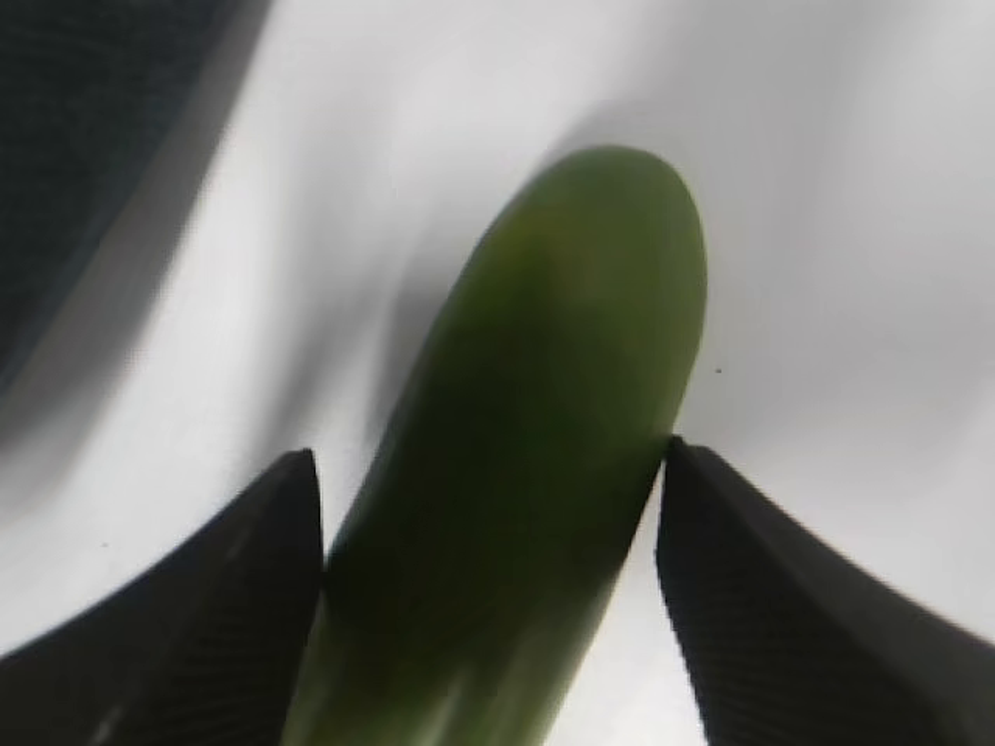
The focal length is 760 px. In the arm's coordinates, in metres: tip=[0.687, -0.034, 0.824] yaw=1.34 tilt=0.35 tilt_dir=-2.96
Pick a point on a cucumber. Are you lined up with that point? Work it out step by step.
Cucumber: at (482, 544)
Spot straight below the gripper: (493, 504)
Gap right in the picture ≈ 0.001 m
Gap up in the picture ≈ 0.000 m
Picture right, in the arm's axes = (cos(yaw), sin(yaw)) = (cos(1.34), sin(1.34)) = (0.229, 0.973)
Picture up, in the arm's axes = (-sin(yaw), cos(yaw)) = (-0.973, 0.229)
Move = gap right · picture right + gap up · picture up = 0.001 · (0.229, 0.973) + 0.000 · (-0.973, 0.229) = (0.000, 0.001) m
Goal = tip + move = (0.687, -0.034) + (0.000, 0.001) = (0.687, -0.033) m
Length of the move = √(0.000² + 0.001²) = 0.001 m
Lined up (within 0.02 m)? 0.001 < 0.02, so yes
